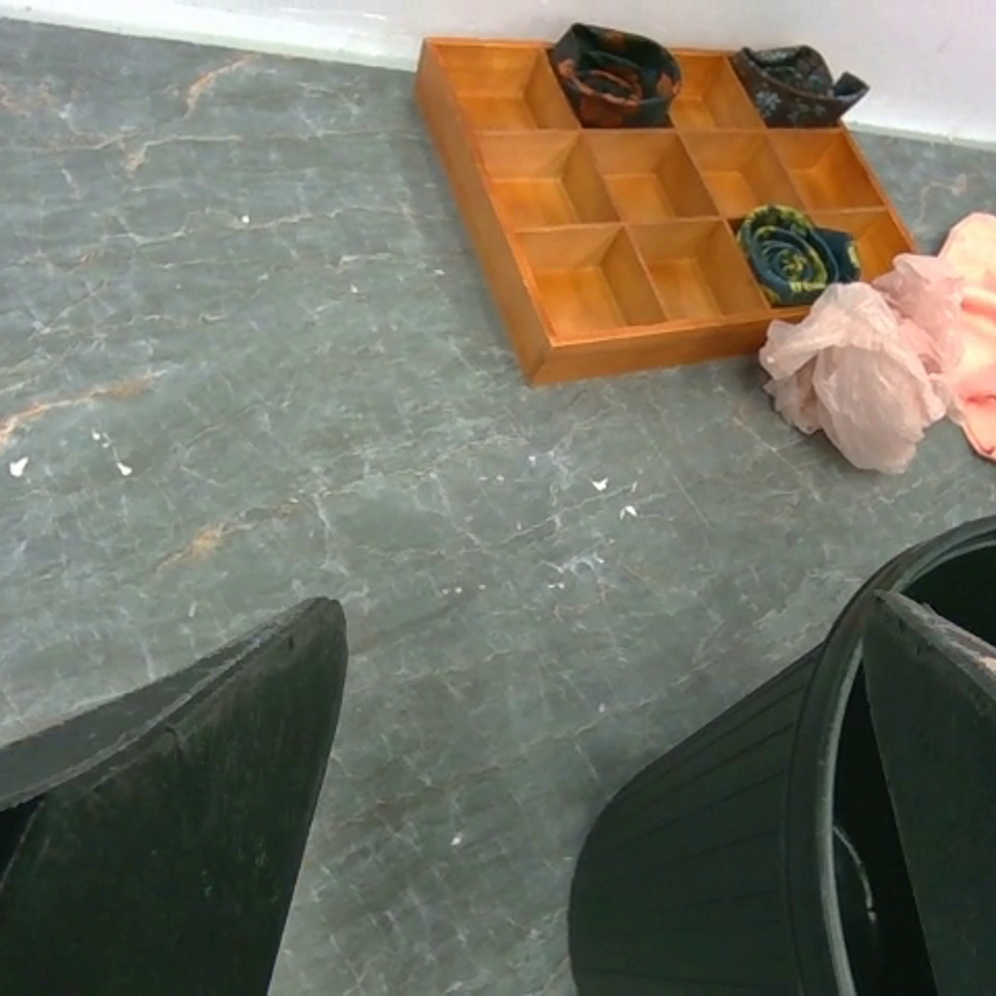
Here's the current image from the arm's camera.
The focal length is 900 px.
Distance, please: fingertips to the black trash bin at (741, 876).

Estimated at 16.1cm.

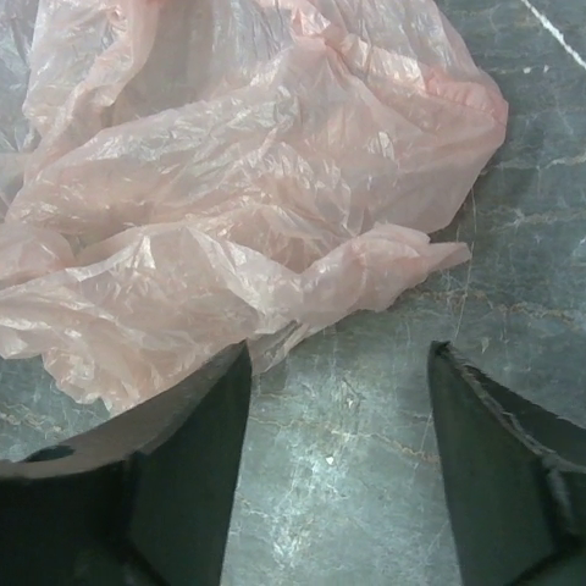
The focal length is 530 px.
Distance, please: fingertips to the trash bag at (215, 153).

Estimated at 8.3cm.

